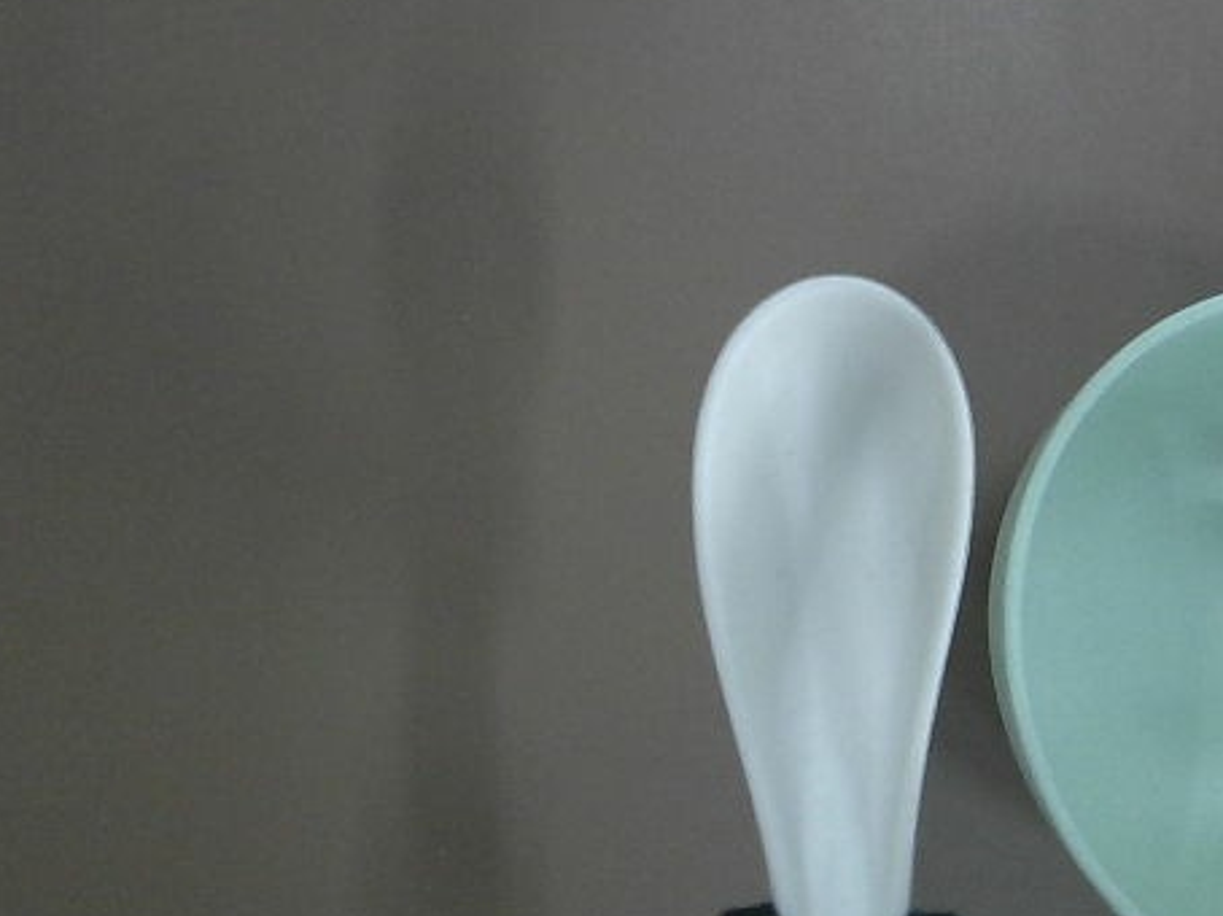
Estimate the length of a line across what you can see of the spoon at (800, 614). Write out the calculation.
True size ~ 3.4 cm
Opposite edges: (707, 614), (954, 614)
Size in pixels = 954 - 707 = 247 px
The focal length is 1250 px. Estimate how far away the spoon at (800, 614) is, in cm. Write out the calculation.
Distance = focal length * true size / size in pixels = 1250 * 3.4 / 247 = 17.2 cm
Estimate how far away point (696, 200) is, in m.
0.289
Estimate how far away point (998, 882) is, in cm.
26.8
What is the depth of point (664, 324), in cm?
28.2
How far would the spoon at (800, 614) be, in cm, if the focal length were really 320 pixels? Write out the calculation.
Distance = focal length * true size / size in pixels = 320 * 3.4 / 247 = 4.4 cm
